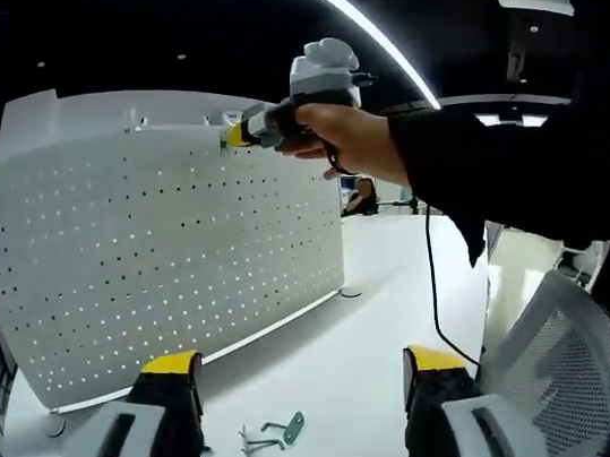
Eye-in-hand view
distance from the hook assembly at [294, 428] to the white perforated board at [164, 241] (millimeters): 290
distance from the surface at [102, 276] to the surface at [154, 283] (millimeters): 79
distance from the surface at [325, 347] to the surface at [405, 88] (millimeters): 4709
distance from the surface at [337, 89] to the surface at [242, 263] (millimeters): 297
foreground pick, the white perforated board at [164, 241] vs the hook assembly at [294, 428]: hook assembly
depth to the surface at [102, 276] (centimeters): 22
